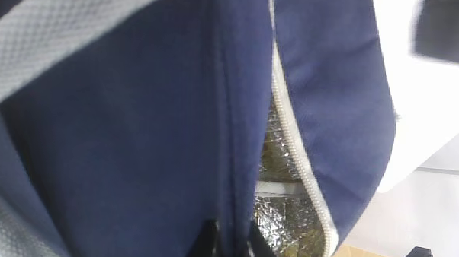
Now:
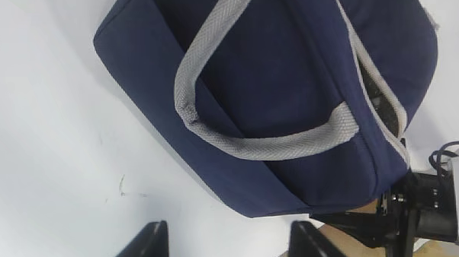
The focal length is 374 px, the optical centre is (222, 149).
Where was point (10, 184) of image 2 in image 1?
out of view
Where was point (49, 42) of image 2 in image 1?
out of view
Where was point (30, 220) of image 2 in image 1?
out of view
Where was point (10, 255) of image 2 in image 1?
out of view
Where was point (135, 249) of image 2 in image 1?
on the gripper
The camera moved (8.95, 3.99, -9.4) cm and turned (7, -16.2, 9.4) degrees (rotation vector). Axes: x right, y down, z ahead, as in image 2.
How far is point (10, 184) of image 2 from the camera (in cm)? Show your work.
In image 1: out of view, so can't triangulate
Depth by eye: about 34.0 cm
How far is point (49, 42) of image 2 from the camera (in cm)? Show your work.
In image 1: out of view, so can't triangulate
Depth by eye: about 36.6 cm
